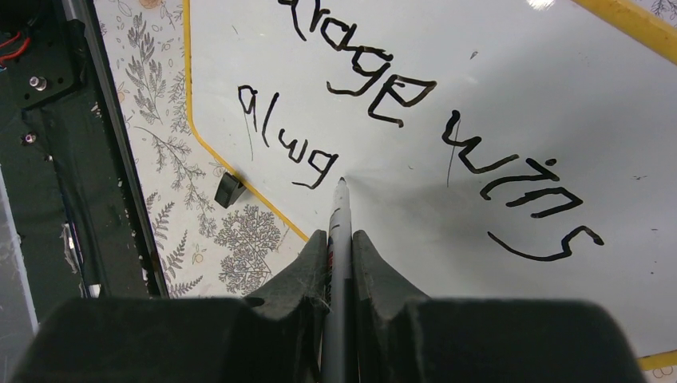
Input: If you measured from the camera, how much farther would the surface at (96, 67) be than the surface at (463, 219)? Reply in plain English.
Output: Estimated 17.2 cm.
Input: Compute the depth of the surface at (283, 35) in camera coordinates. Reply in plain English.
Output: 17.1 cm from the camera.
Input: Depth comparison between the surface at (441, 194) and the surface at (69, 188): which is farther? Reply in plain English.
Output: The surface at (69, 188), it's more distant.
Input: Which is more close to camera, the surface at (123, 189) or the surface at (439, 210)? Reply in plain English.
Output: That would be the surface at (439, 210).
